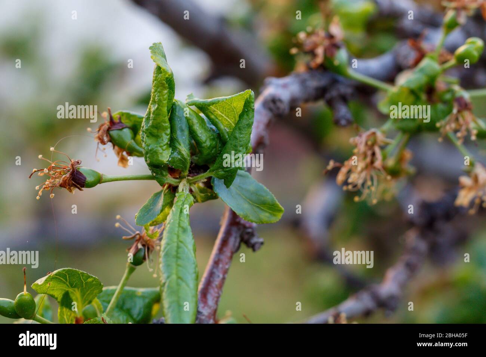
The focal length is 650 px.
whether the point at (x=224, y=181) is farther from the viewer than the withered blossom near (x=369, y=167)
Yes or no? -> No
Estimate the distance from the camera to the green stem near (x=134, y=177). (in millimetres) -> Depth: 174mm.
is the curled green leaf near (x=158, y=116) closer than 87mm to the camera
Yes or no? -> No
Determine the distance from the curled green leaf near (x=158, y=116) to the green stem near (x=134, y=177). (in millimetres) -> It's about 20mm.
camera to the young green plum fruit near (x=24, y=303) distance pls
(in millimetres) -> I'd estimate 173mm.
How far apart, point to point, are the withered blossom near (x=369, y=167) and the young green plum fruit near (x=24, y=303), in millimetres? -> ~123mm
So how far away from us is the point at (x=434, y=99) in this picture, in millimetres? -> 230mm.
